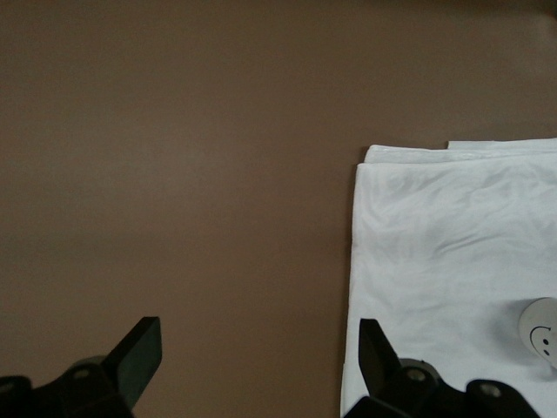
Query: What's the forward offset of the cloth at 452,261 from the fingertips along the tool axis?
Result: ~12.8 in
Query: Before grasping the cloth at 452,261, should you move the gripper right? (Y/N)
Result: Y
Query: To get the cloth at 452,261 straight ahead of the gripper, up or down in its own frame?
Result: down
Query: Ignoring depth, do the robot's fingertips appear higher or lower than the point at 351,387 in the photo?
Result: higher
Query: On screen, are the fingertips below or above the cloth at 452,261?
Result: below
